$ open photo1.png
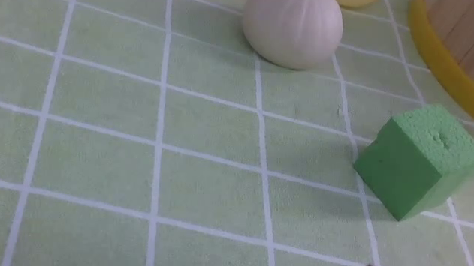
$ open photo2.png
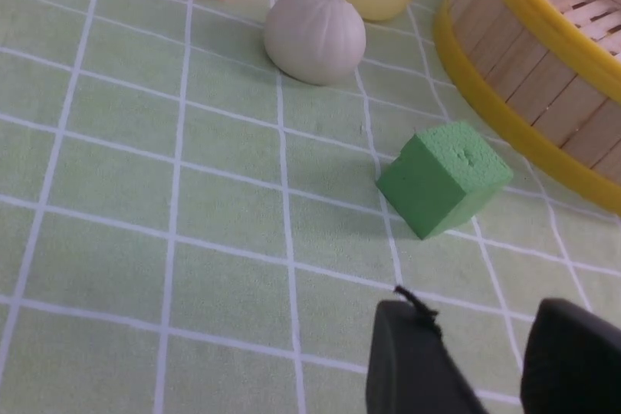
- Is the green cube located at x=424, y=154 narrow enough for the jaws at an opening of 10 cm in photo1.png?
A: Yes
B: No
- A
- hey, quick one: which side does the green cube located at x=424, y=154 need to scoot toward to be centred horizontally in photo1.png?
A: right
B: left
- B
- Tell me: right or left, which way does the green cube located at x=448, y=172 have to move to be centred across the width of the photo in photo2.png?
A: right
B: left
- B
